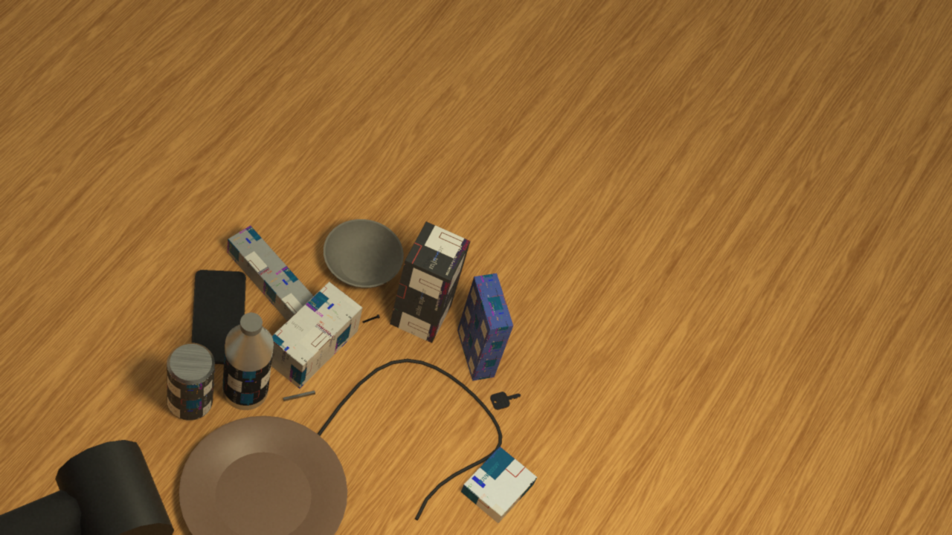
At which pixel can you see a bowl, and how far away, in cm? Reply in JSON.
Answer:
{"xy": [363, 253], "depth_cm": 250.5}

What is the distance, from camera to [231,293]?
242.5cm

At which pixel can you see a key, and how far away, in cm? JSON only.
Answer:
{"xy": [502, 400], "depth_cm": 241.1}

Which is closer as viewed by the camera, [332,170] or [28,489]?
[28,489]

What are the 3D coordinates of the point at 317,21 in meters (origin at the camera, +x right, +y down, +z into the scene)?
(-0.271, -0.422, 2.740)

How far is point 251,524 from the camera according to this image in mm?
2241

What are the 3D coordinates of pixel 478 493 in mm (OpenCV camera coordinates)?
(4, 326, 2296)

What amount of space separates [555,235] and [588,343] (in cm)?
20.1

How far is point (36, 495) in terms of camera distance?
2.217 m

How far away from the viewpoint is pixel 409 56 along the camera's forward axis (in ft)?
8.964

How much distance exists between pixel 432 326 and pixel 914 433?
0.778 metres

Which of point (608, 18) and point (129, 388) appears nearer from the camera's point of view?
point (129, 388)

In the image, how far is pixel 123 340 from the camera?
236.3 centimetres

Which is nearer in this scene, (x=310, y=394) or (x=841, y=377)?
(x=310, y=394)

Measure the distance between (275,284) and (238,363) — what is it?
220 mm

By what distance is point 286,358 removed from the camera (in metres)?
2.326

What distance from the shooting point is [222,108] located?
102.84 inches

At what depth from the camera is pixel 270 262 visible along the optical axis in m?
2.426

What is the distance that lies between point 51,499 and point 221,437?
0.655 metres
